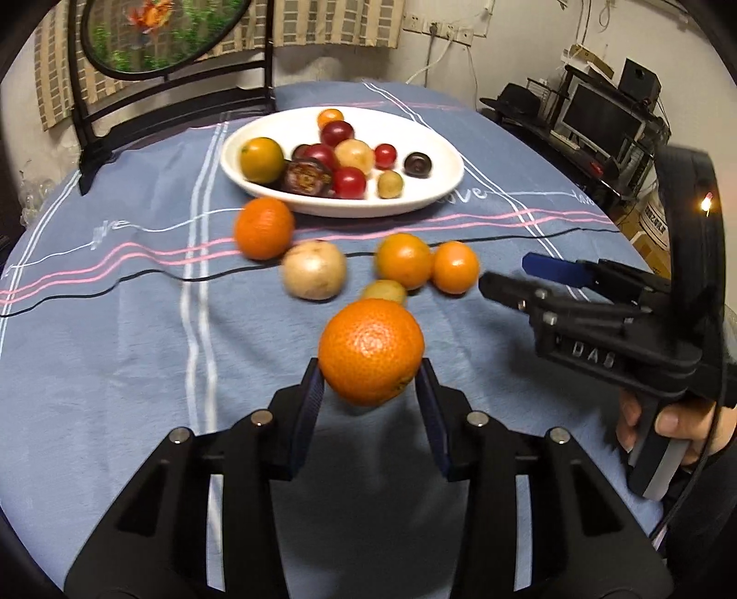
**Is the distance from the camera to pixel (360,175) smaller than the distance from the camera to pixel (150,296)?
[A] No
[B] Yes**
[A] No

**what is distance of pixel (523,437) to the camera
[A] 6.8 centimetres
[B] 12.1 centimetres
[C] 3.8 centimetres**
[A] 6.8 centimetres

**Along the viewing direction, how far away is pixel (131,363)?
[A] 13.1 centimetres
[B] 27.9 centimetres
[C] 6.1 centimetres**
[A] 13.1 centimetres

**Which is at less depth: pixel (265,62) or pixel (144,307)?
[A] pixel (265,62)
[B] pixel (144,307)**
[B] pixel (144,307)

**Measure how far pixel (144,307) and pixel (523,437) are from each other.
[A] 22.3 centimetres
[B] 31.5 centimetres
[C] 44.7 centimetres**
[A] 22.3 centimetres

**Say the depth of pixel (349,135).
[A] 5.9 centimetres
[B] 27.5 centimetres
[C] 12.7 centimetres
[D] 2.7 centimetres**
[B] 27.5 centimetres

